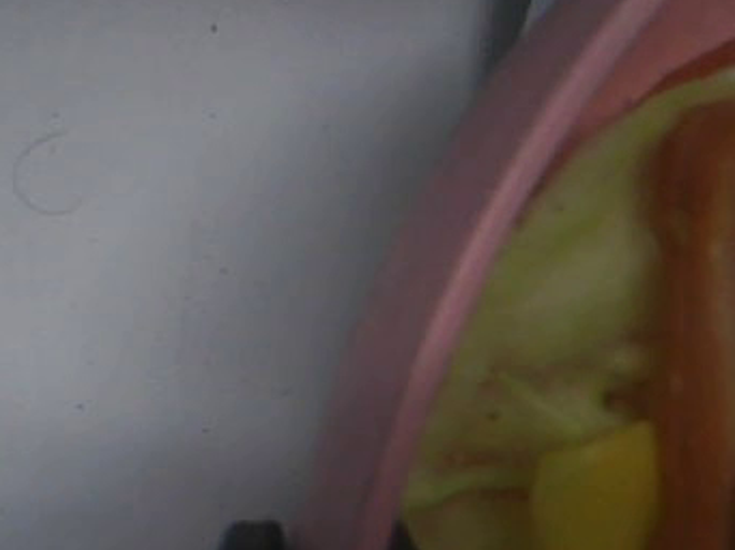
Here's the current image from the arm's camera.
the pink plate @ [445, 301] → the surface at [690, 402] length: 0.04 metres.
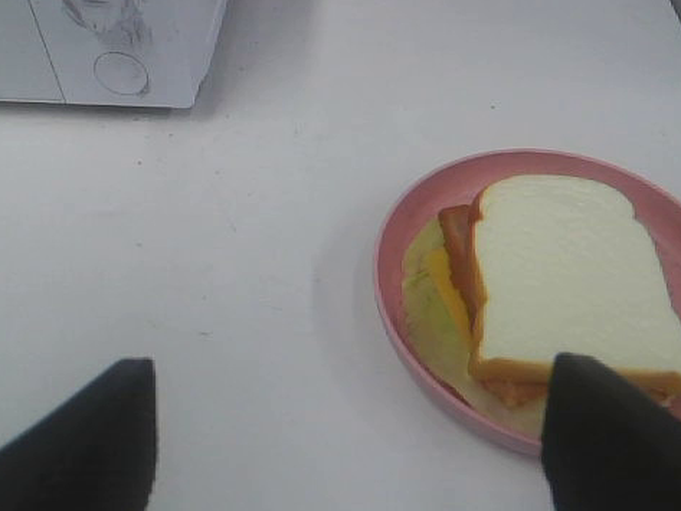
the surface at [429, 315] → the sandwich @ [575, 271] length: 0.08 metres.
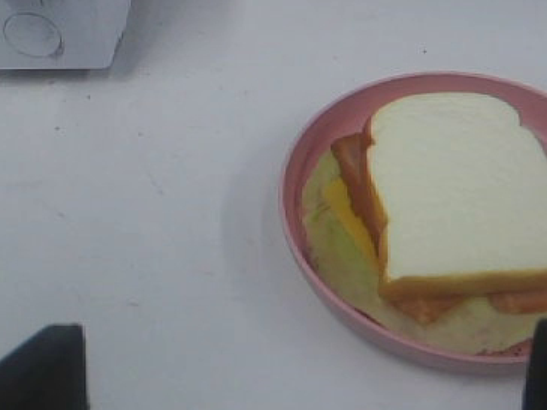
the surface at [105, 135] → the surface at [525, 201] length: 0.27 metres.
